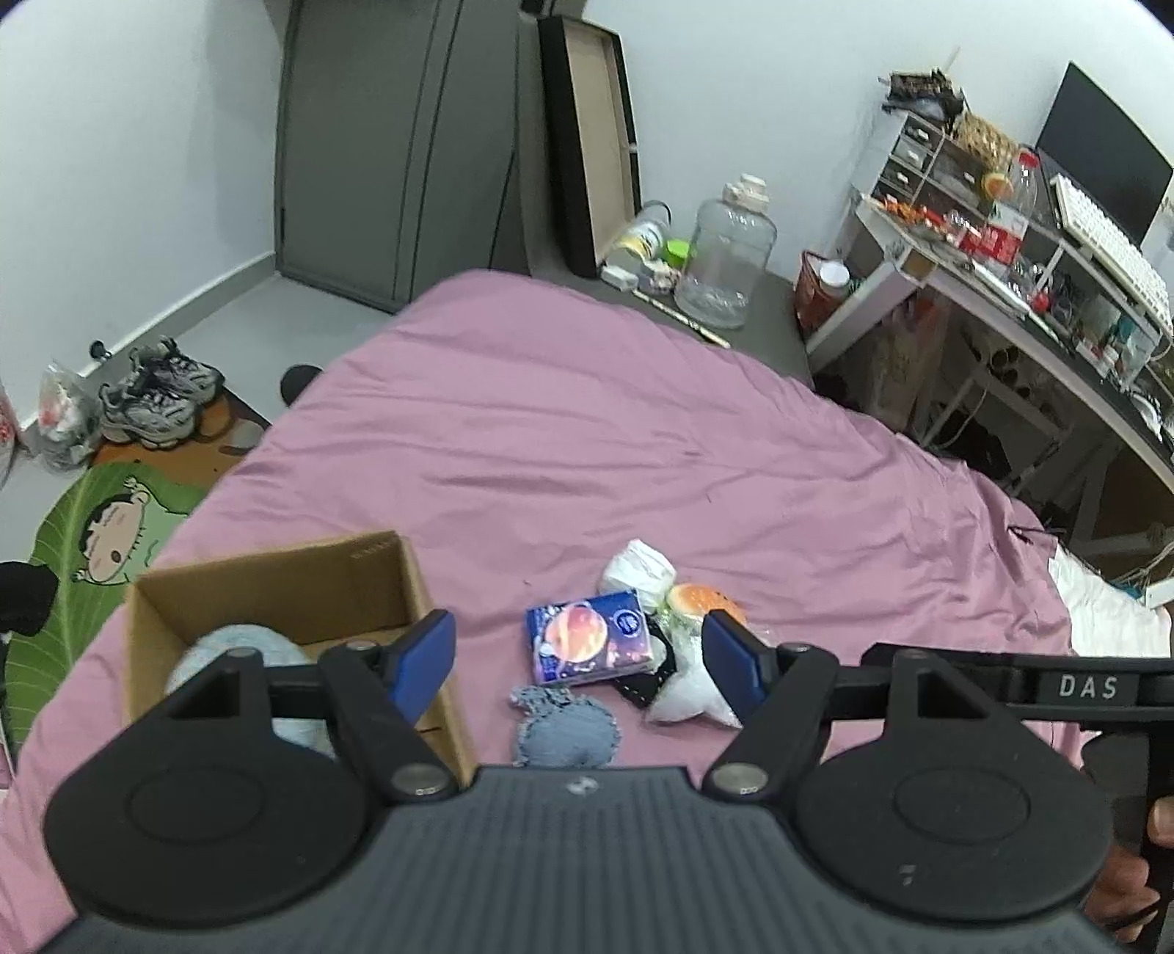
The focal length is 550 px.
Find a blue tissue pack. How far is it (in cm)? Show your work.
Pixel: (596, 637)
Opposite edges: (531, 650), (647, 629)
Size in pixels = sqrt((647 - 531)^2 + (650 - 629)^2) = 118 px
True size ≈ 7.2 cm
Distance from the camera = focal length * true size / size in pixels = 550 * 7.2 / 118 = 33.6 cm
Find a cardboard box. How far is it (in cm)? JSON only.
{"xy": [323, 594], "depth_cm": 26.6}
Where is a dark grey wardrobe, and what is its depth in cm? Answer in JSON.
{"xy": [397, 170], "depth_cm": 109.7}
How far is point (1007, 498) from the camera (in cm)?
56.8
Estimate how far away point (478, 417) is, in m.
0.46
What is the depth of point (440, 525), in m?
0.38
